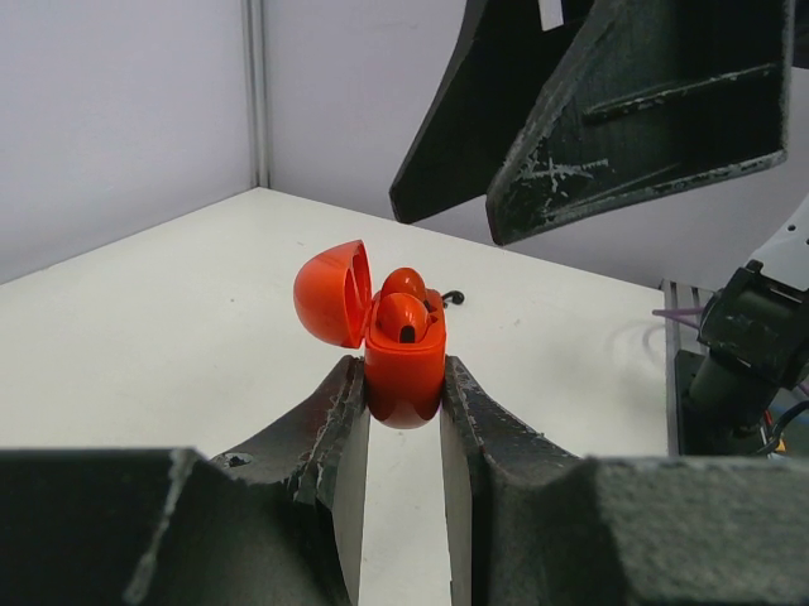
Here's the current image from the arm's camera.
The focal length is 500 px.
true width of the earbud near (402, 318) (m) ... 0.012
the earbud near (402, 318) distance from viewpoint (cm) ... 11.7
